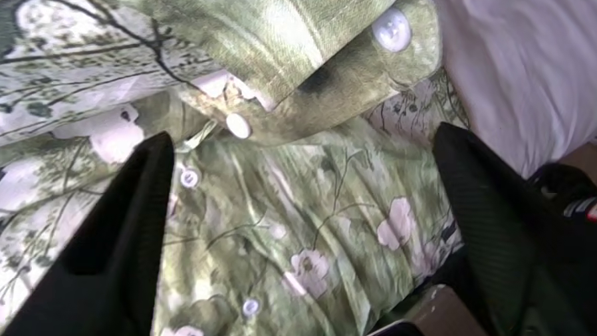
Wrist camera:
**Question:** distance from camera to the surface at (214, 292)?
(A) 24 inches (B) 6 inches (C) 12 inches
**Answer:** C

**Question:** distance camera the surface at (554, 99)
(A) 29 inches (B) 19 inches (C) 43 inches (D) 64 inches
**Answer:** B

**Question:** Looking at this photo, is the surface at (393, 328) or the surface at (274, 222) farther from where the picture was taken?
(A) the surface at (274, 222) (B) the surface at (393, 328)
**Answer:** B

